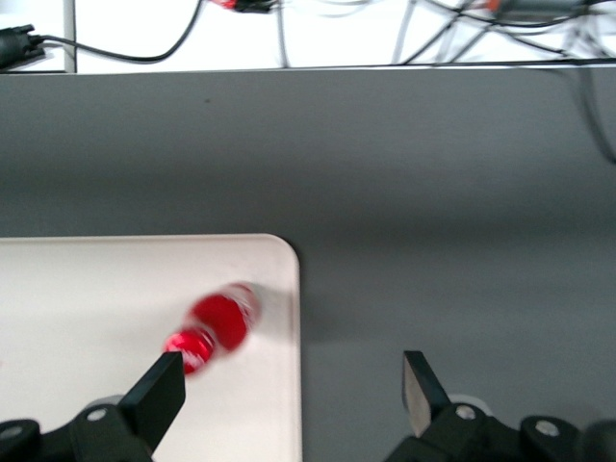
What's the range from the camera to the spot at pixel 495,43 (mm)? Digits only.
=> 450
In three-dimensional space, how far apart are the spot at pixel 377,167 and the tray @ 96,309 (mm)? Digits only.
=> 337
Which sits further from the lens, the coke bottle or the spot at pixel 286,395?
=> spot at pixel 286,395
